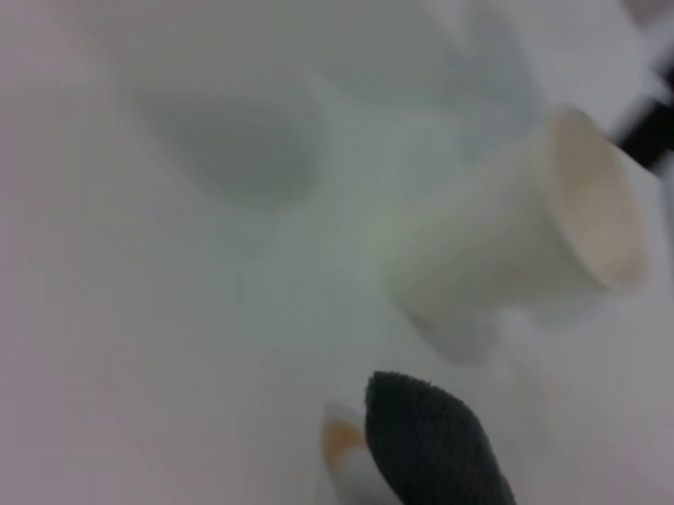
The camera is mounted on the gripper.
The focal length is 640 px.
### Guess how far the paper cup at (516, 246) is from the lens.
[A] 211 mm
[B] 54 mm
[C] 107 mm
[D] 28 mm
[A] 211 mm

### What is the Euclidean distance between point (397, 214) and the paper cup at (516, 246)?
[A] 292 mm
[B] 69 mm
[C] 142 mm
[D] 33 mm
[B] 69 mm

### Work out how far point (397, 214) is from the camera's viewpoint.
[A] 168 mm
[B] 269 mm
[B] 269 mm

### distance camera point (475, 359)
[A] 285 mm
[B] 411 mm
[A] 285 mm

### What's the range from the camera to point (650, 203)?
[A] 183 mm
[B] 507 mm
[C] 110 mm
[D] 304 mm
[B] 507 mm

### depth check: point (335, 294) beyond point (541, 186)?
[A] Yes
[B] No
[A] Yes

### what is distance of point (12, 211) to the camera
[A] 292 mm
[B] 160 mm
[B] 160 mm

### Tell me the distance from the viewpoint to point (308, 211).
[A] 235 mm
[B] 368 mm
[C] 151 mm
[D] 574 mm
[A] 235 mm

